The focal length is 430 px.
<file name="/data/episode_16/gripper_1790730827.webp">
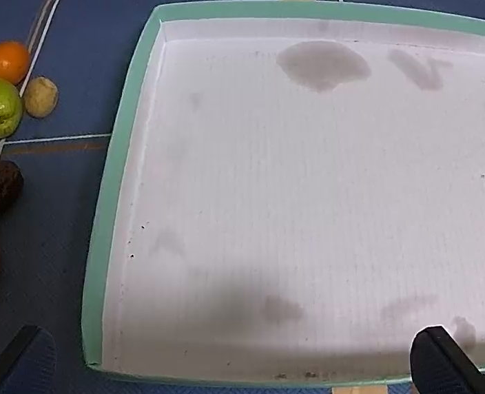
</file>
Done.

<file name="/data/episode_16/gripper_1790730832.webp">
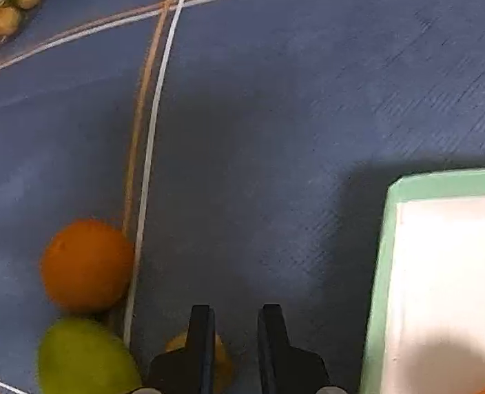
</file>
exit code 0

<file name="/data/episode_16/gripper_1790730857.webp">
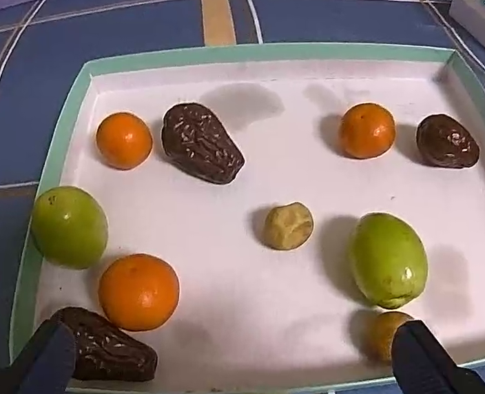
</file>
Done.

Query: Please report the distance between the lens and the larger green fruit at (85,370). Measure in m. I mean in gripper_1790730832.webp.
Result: 0.128 meters
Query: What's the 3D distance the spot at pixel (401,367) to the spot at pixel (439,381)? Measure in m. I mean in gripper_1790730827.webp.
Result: 0.097 meters
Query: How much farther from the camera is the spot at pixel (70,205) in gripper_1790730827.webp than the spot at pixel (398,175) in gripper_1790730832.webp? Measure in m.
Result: 0.073 meters
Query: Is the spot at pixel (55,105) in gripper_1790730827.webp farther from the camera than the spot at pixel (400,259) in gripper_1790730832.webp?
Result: Yes
